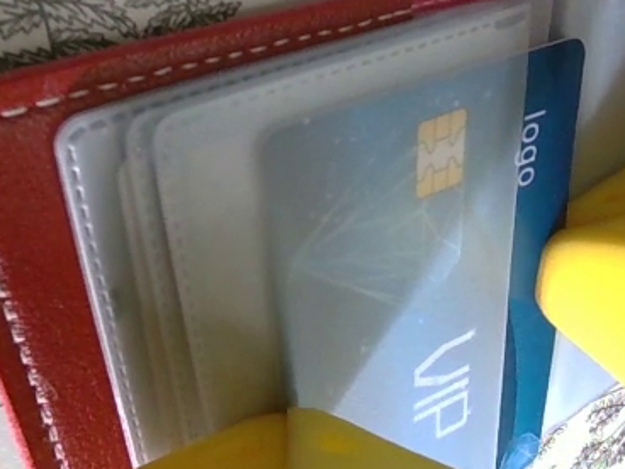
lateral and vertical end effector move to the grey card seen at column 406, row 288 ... Right by 17 mm, up by 19 mm
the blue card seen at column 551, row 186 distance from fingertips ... 57 mm
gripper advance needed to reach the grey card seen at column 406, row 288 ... 11 mm
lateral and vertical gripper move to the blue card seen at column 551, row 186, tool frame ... Right by 42 mm, up by 28 mm
